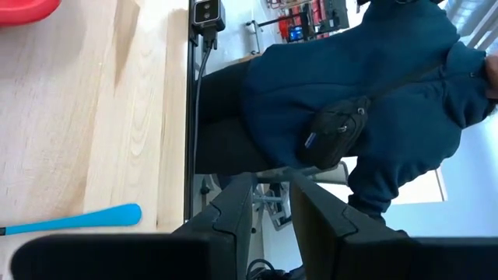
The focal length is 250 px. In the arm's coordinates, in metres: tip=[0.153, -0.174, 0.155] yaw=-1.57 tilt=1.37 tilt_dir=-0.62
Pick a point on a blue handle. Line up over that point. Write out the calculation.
Blue handle: at (120, 216)
Going straight down, the gripper lands at: (11, 221)
Offset right in the picture ≈ 0.080 m
Offset up in the picture ≈ 0.026 m
Picture right, in the arm's axes = (cos(yaw), sin(yaw)) = (cos(-1.57), sin(-1.57)) = (0.001, -1.000)
Picture up, in the arm's axes = (-sin(yaw), cos(yaw)) = (1.000, 0.001)
Move = offset right · picture right + offset up · picture up = 0.080 · (0.001, -1.000) + 0.026 · (1.000, 0.001) = (0.026, -0.080) m
Target = tip + move = (0.153, -0.174) + (0.026, -0.080) = (0.179, -0.254) m
Distance to move = √(0.026² + (-0.080)²) = 0.084 m
Already lined up (within 0.02 m)? 0.084 ≥ 0.02, so no
